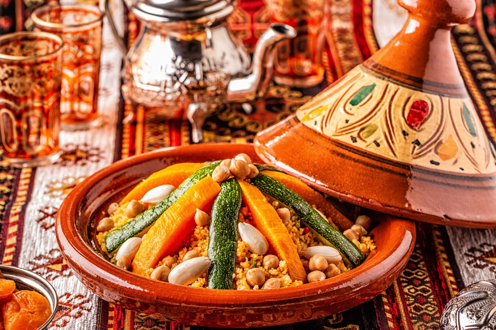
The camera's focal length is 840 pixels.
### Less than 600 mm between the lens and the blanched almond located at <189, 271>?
yes

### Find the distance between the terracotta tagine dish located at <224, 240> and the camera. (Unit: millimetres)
The distance from the camera to the terracotta tagine dish located at <224, 240> is 505 mm.

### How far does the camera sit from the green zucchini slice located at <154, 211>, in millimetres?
Measured from the camera, the green zucchini slice located at <154, 211> is 537 mm away.

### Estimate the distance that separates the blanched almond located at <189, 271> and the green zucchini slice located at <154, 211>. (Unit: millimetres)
Going straight from the blanched almond located at <189, 271> to the green zucchini slice located at <154, 211> covers 62 mm.

